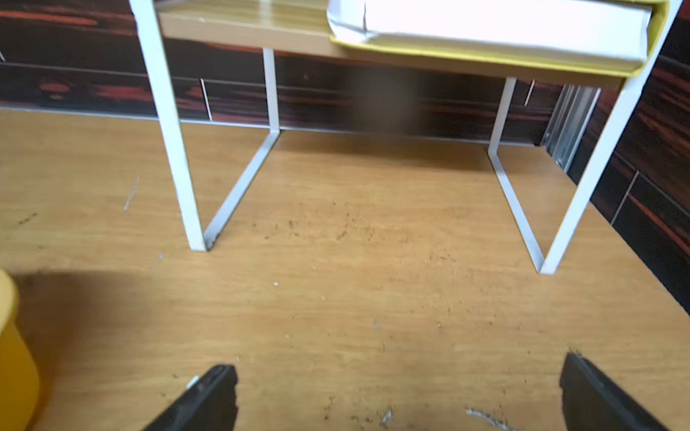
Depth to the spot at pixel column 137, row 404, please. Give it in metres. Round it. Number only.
0.21
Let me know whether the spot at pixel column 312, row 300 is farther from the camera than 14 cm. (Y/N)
Y
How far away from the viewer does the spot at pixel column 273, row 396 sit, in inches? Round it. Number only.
8
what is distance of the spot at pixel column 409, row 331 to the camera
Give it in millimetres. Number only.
242
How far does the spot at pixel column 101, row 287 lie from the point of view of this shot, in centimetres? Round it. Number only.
27
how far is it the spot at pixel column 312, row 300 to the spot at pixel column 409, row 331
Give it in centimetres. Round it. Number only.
7
